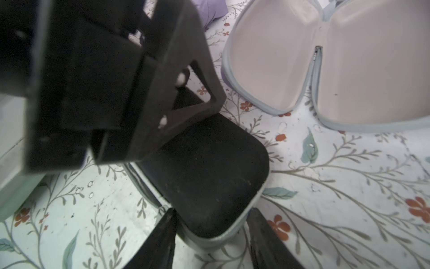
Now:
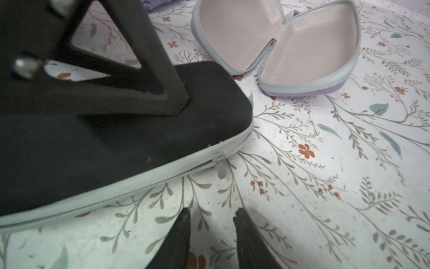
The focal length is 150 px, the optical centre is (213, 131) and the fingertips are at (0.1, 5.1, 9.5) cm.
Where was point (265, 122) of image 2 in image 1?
[342, 171]
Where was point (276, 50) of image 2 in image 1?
[326, 61]
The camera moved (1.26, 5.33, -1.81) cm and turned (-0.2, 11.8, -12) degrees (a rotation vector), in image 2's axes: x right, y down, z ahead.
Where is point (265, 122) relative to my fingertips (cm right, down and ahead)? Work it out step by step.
Same point in image 1: (342, 171)
Lens distortion: small
Without the rotation = (342, 171) rotated by (0.2, -11.8, 12) degrees = (287, 185)
Shift in y = 185 − 122 = 63 px
Pixels from centre = 185 − 131 = 54 px
Depth = (focal length × move down − pixels from centre × move ahead) / shift = (150 × 5.33 − 54 × (-1.81)) / 63 = (799.5 − (-97.74)) / 63 = 897.24 / 63 = 14.2 cm
Right of the camera = (x − centre x) × depth / focal length = (265 − 213) × 14.2 / 150 = 4.9 cm
Down from the camera = (y − centre y) × depth / focal length = (122 − 131) × 14.2 / 150 = -0.9 cm
Offset = (right, down, depth) − fingertips = (4.9, -0.9, 14.2) − (0.1, 5.1, 9.5) = (4.8, -6.0, 4.7) cm
Between the fingers? no
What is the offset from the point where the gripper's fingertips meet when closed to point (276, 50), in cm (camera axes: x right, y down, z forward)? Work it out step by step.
Same point in image 1: (326, 61)
Lens distortion: small
Without the rotation = (326, 61) rotated by (0.2, -11.8, 12) degrees = (294, 88)
Shift in y = 88 − 50 = 38 px
Pixels from centre = 88 − 131 = -43 px
Depth = (focal length × move down − pixels from centre × move ahead) / shift = (150 × 5.33 − (-43) × (-1.81)) / 38 = (799.5 − 77.83) / 38 = 721.67 / 38 = 19.0 cm
Right of the camera ≈ 8.1 cm
Down from the camera ≈ -9.5 cm
Offset = (right, down, depth) − fingertips = (8.1, -9.5, 19.0) − (0.1, 5.1, 9.5) = (8.0, -14.6, 9.5) cm
Between the fingers? no
